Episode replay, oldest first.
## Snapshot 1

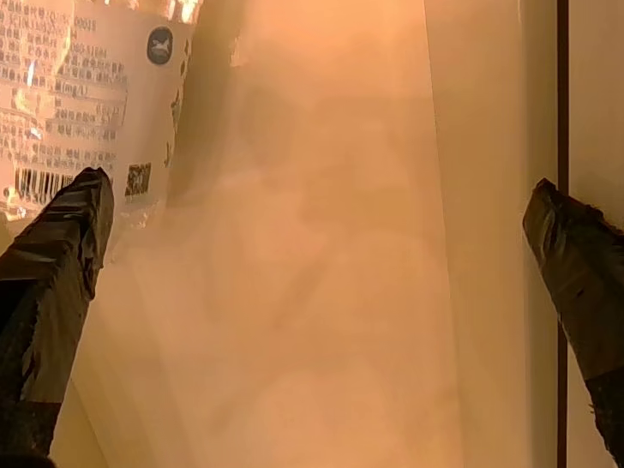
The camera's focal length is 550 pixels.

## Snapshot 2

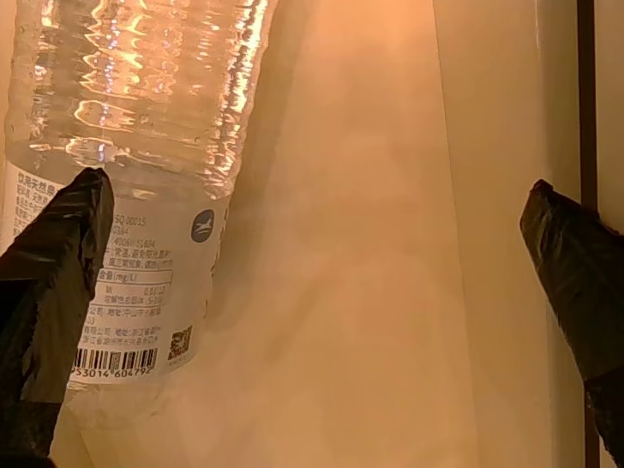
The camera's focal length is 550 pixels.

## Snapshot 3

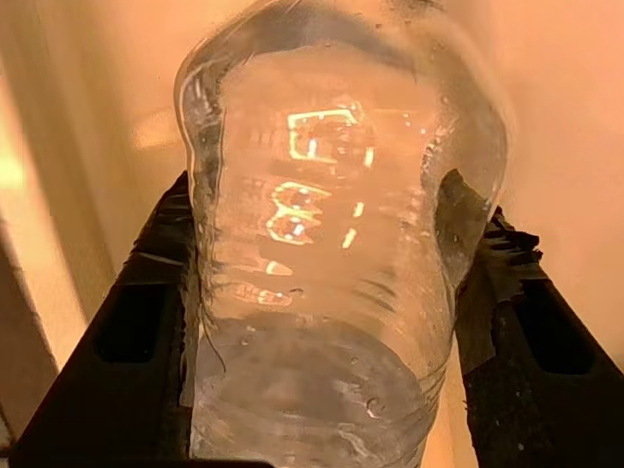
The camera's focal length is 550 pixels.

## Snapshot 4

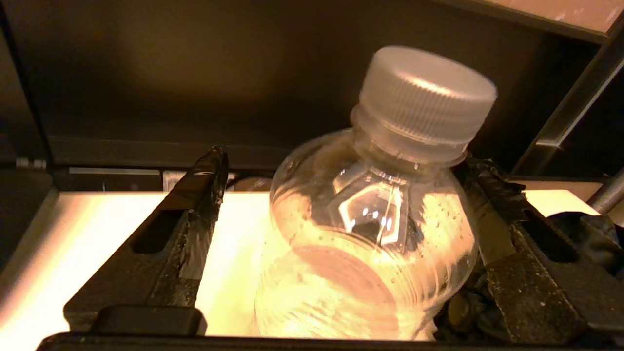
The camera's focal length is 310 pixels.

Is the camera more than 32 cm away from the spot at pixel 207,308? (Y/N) N
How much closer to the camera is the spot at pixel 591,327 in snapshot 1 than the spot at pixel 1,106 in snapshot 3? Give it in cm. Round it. 12 cm
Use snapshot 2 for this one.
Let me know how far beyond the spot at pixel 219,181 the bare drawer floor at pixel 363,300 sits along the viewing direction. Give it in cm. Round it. 9 cm
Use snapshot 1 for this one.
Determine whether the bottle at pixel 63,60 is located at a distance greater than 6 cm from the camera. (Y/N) Y
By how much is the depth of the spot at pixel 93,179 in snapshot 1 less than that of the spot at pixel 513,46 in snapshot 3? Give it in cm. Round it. 11 cm
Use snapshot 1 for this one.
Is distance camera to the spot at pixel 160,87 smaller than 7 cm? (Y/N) N
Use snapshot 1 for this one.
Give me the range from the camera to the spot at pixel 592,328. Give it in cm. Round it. 10 cm
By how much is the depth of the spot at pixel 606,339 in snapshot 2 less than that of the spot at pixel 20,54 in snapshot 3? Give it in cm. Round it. 13 cm
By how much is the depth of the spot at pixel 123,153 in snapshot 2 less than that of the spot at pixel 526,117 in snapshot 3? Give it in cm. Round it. 9 cm
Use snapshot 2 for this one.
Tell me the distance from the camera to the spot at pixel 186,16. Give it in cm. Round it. 15 cm
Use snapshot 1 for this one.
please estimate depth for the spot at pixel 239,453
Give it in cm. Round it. 27 cm
